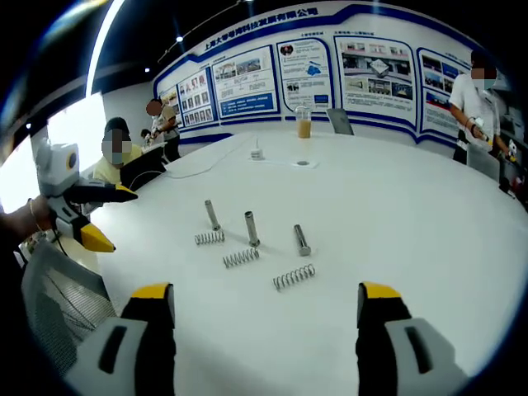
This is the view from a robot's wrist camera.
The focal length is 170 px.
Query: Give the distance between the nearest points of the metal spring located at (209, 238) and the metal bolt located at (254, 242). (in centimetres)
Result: 4.8 centimeters
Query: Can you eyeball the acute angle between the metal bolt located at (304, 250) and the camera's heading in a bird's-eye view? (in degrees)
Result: 3 degrees
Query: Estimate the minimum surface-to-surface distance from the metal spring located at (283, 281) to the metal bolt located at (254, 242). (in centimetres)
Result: 6.9 centimeters
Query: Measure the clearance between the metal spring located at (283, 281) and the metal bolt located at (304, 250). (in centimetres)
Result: 1.7 centimeters
